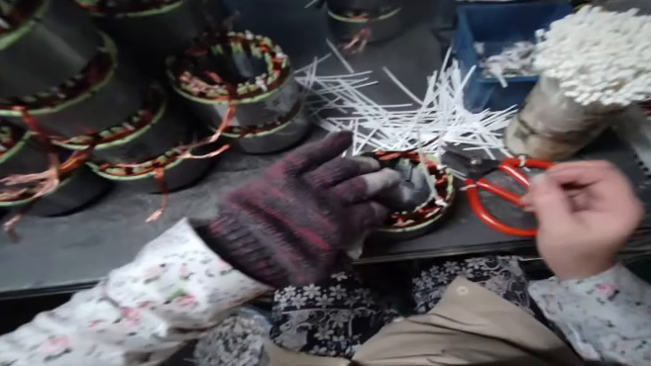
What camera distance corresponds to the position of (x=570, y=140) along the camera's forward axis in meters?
0.288

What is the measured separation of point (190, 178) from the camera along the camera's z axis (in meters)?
0.396

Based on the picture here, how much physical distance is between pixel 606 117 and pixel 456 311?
0.337 m

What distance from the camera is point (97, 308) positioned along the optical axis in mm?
178

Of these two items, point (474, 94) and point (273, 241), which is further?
point (474, 94)

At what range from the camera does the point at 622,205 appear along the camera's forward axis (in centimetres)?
17.3

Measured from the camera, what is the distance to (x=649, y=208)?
10.88 inches

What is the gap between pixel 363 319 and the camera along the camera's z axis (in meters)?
0.396

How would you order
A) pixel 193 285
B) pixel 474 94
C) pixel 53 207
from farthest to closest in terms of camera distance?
pixel 53 207 → pixel 474 94 → pixel 193 285

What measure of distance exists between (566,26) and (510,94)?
0.429 feet

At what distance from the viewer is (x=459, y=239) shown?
299 millimetres

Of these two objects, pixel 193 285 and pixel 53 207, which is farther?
pixel 53 207

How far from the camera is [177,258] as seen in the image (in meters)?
0.178

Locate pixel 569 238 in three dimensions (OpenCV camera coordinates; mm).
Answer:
(163, 49, 183)

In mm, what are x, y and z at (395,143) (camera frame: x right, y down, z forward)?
(86, -62, 378)

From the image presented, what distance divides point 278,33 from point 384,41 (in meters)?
0.193

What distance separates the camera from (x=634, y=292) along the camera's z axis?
0.179 m

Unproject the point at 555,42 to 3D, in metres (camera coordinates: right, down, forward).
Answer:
(0.184, -0.148, 0.245)

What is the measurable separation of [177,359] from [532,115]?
1.024 metres

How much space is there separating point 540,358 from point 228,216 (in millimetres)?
360

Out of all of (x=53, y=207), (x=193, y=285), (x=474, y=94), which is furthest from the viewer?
(x=53, y=207)

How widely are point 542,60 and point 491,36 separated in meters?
0.263
